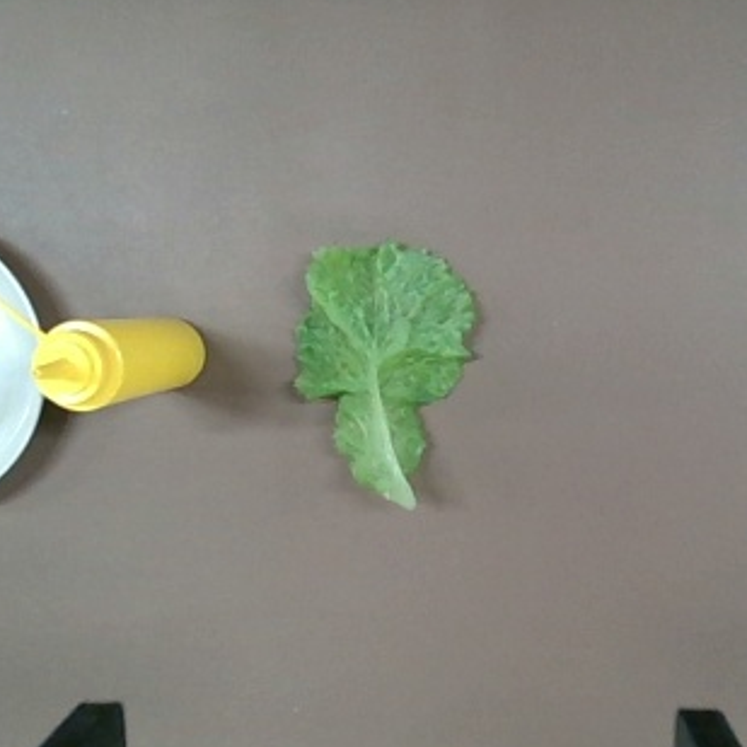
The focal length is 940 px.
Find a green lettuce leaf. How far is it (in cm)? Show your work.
Position in the image: (385, 327)
Endpoints: (339, 447), (412, 250)
Size in pixels = √((412 - 339)² + (447 - 250)²) = 210 px
Physical size ≈ 13.6 cm
Distance from the camera = focal length × physical size / size in pixels = 940 × 13.6 / 210 = 60.9 cm
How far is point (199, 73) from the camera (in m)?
0.61
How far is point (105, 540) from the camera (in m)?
0.64
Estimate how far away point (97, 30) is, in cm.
61.0
